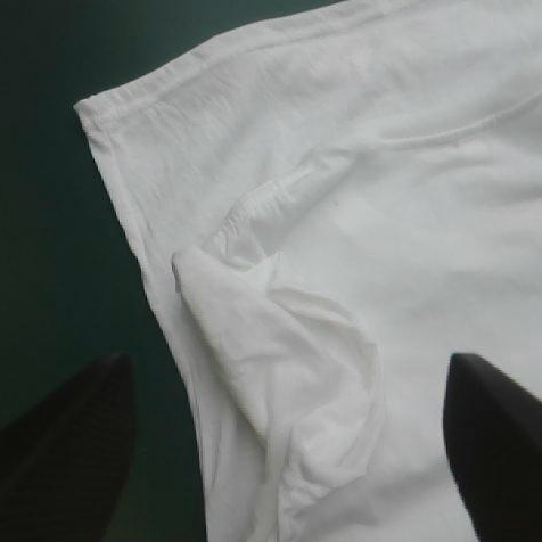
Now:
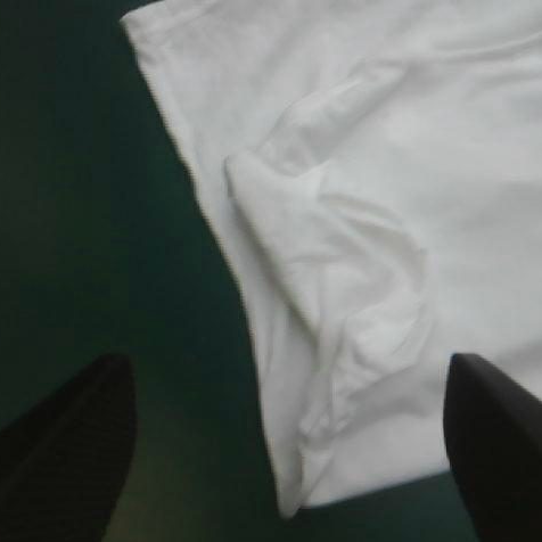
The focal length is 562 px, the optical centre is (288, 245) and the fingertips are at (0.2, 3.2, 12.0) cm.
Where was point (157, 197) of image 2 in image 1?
[104, 290]
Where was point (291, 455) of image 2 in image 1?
out of view
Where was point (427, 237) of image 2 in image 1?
[376, 330]
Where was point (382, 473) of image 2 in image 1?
out of view
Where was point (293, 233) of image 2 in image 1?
[241, 332]
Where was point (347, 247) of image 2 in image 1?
[297, 344]
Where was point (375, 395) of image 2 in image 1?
[323, 509]
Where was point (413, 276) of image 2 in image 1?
[363, 372]
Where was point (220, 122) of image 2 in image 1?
[171, 213]
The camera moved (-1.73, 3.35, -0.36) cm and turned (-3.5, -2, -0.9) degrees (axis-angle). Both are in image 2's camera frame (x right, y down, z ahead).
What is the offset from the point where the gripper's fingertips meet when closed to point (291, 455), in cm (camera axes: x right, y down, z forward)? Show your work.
Match in image 1: out of view, so can't triangulate
Depth by eye ≈ 29.9 cm
Right of the camera = (x - centre x) × depth / focal length = (291 - 288) × 29.9 / 562 = 0.2 cm
Down from the camera = (y - centre y) × depth / focal length = (455 - 245) × 29.9 / 562 = 11.2 cm
Offset = (right, down, depth) - fingertips = (0.2, 11.2, 29.9) - (0.2, 3.2, 12.0) = (0.0, 8.0, 17.9) cm
Between the fingers? no
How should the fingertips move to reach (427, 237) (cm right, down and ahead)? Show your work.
Match in image 1: (376, 330)
Lens distortion: small
Without the rotation = (376, 330) rotated by (3.5, 2, 0.9) degrees = (394, 297)
Disparity in y = 297 - 237 = 60 px
Pixels from centre = 297 - 245 = 52 px
Depth = (focal length × move down - pixels from centre × move ahead) / disparity = (562 × 3.35 - 52 × (-0.36)) / 60 = (1882.7 - (-18.72)) / 60 = 1901.42 / 60 = 31.7 cm
Right of the camera = (x - centre x) × depth / focal length = (427 - 288) × 31.7 / 562 = 7.8 cm
Down from the camera = (y - centre y) × depth / focal length = (237 - 245) × 31.7 / 562 = -0.5 cm
Offset = (right, down, depth) - fingertips = (7.8, -0.5, 31.7) - (0.2, 3.2, 12.0) = (7.6, -3.7, 19.7) cm
Between the fingers? no
